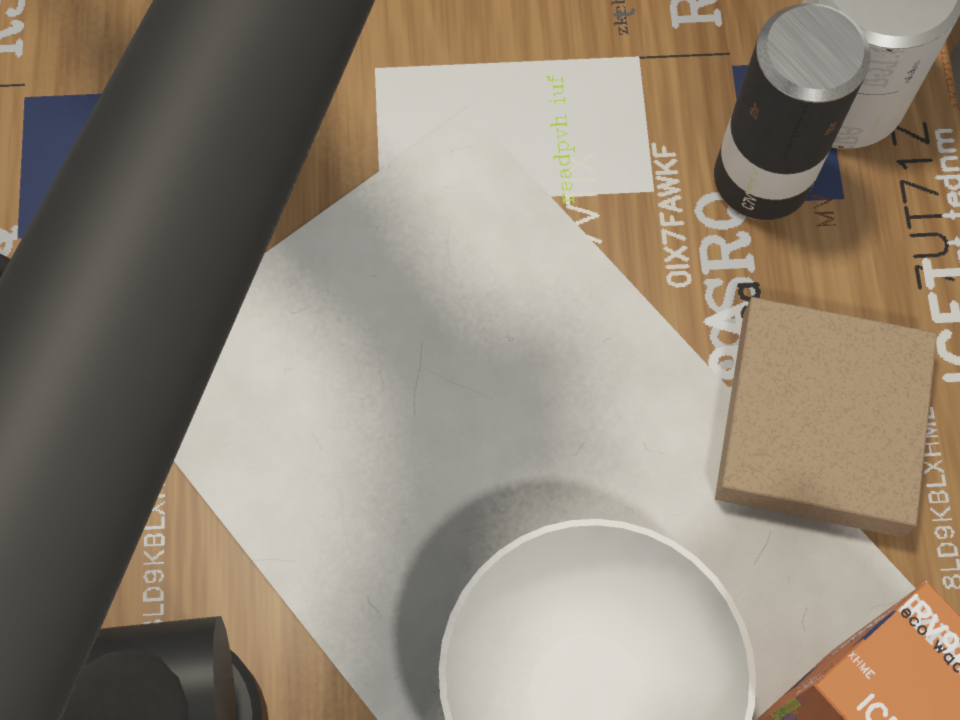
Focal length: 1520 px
The actual distance between the can @ (790, 109) and the box @ (828, 417) is close to 0.155 meters.
The picture puts the can @ (790, 109) at a depth of 0.710 meters.
Ranking the point at (527, 69) and the point at (602, 586) by depth, the farther comes out as the point at (527, 69).
